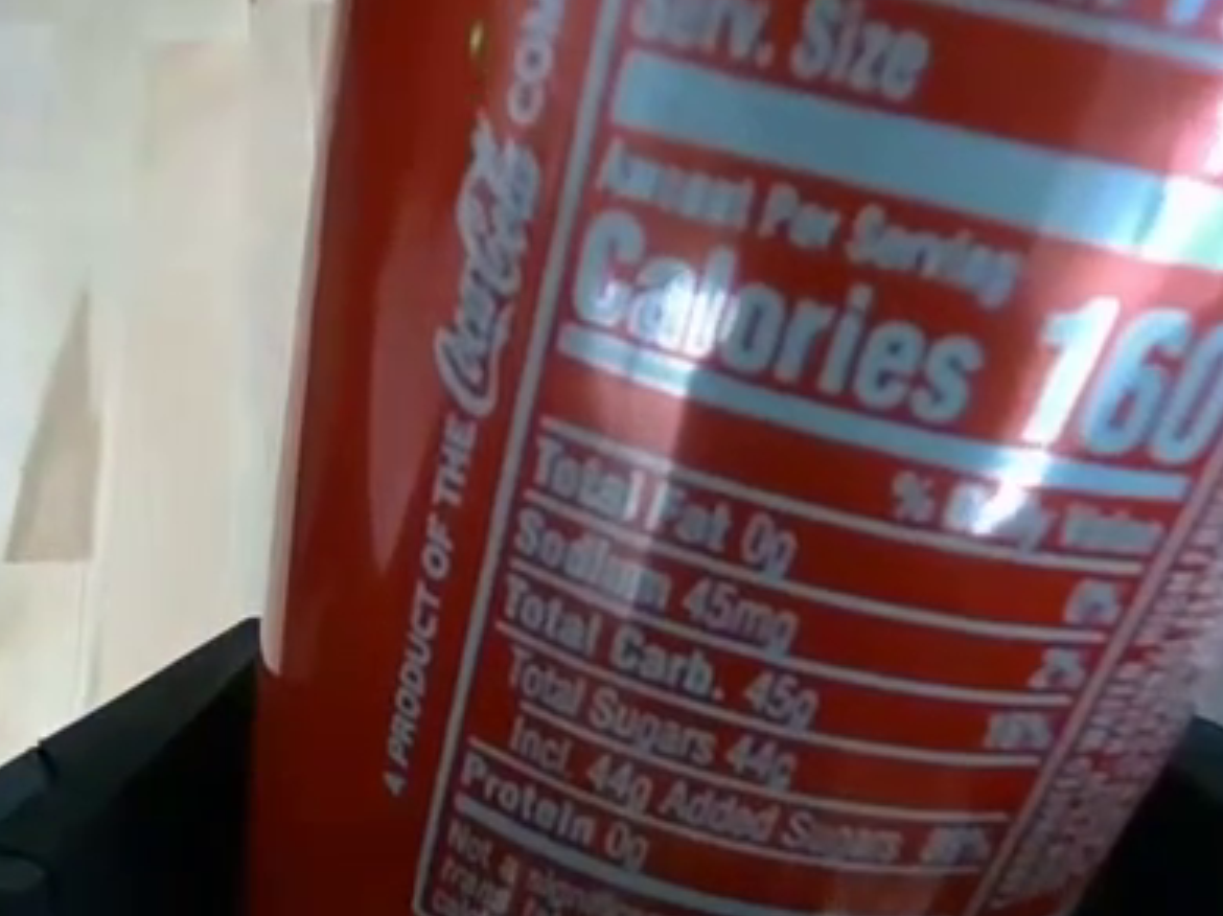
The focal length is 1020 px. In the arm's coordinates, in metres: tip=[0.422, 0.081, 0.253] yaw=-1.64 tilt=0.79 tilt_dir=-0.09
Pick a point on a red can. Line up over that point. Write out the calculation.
Red can: pixel (829, 453)
Where the gripper would land: (632, 655)
Gap right in the image ≈ 0.002 m
Gap up in the image ≈ -0.006 m, ignoring height (the point only appears above the landing spot because of the viewpoint)
Image right, in the arm's axes = (cos(yaw), sin(yaw)) = (cos(-1.64), sin(-1.64)) = (-0.069, -0.998)
Image up, in the arm's axes = (-sin(yaw), cos(yaw)) = (0.998, -0.069)
Move = gap right × image right + gap up × image up = 0.002 × (-0.069, -0.998) + (-0.006) × (0.998, -0.069) = (-0.006, -0.002) m
Target = tip + move = (0.422, 0.081) + (-0.006, -0.002) = (0.416, 0.079) m
Length of the move = √((-0.006)² + (-0.002)²) = 0.006 m
Already lined up (within 0.02 m)? 0.006 < 0.02, so yes
